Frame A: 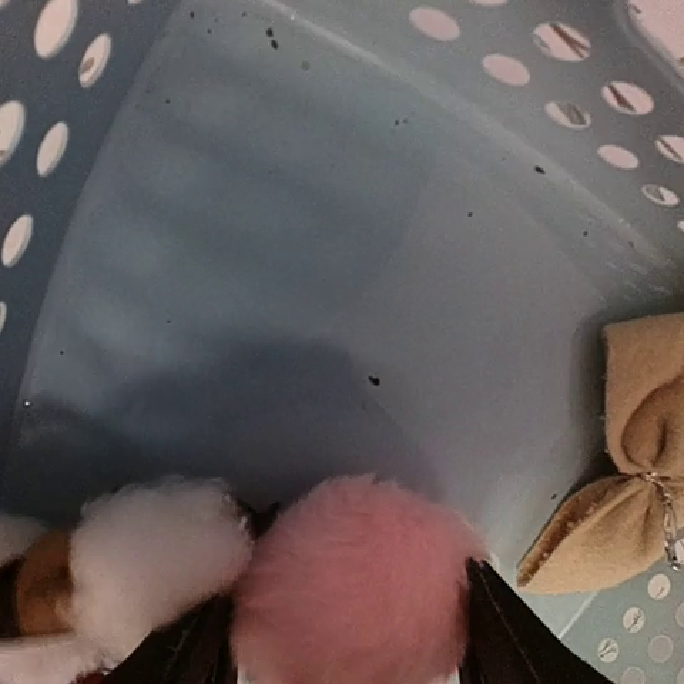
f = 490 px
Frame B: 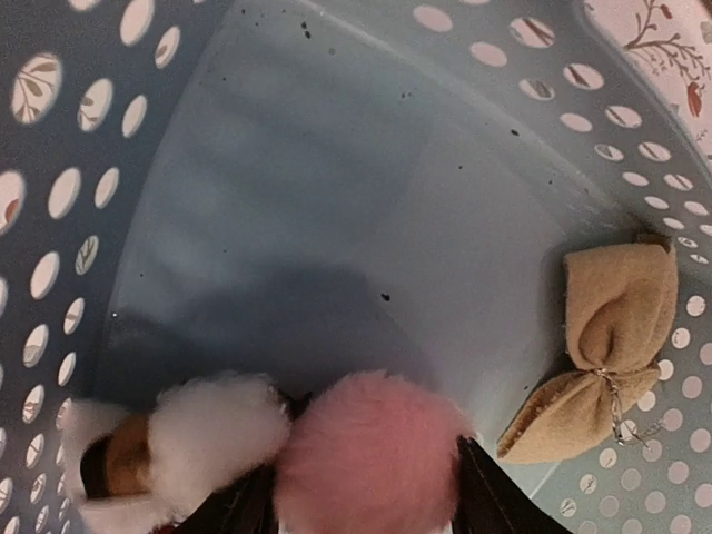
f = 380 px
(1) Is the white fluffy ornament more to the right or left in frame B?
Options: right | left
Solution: left
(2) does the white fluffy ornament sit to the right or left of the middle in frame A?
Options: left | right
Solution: left
